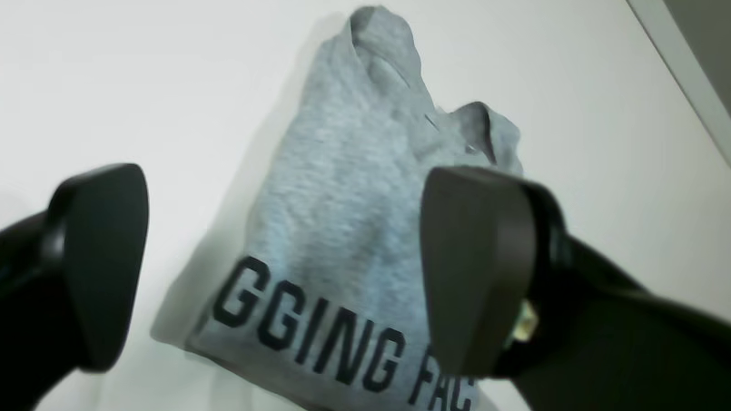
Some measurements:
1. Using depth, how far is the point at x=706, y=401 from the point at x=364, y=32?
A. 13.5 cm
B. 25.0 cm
B
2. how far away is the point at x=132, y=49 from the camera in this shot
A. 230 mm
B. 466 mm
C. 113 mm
A
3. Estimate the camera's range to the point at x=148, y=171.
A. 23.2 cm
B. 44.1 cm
A
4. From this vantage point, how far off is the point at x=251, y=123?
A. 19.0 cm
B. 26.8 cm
B
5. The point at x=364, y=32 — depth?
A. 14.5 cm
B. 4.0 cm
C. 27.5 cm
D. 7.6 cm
C
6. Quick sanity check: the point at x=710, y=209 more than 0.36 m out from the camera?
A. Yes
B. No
A
